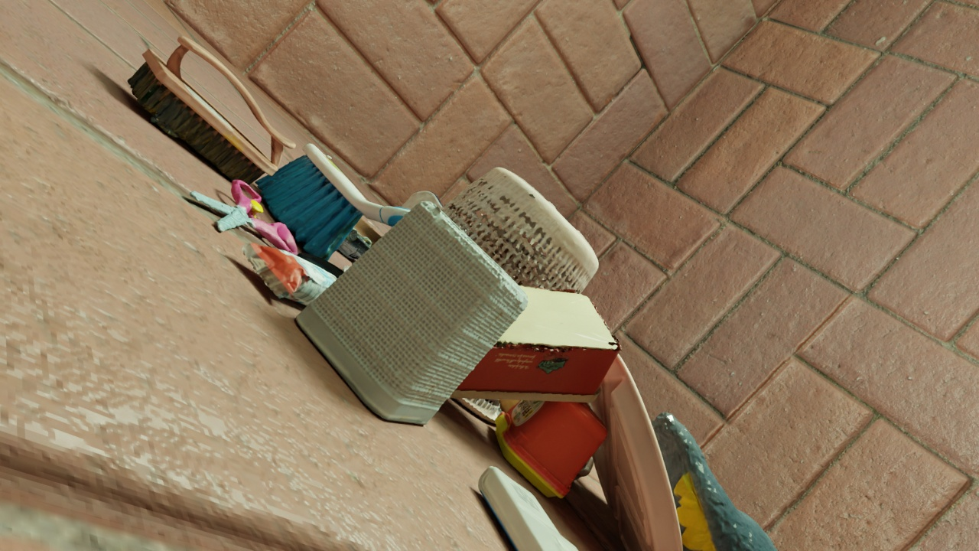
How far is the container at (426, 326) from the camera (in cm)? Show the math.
Edge pixels: (480, 247), (346, 383)
True size ≈ 12.3 cm
Apparent size = √((480 - 346)² + (383 - 247)²) = 191 px
Focal length ≈ 700 px
Distance from the camera = focal length × true size / apparent size = 700 × 12.3 / 191 = 45.1 cm
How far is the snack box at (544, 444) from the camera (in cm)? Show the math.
Edge pixels: (495, 433), (607, 433)
True size ≈ 10.0 cm
Apparent size = 607 - 495 = 112 px
Distance from the camera = focal length × true size / apparent size = 700 × 10.0 / 112 = 62.5 cm
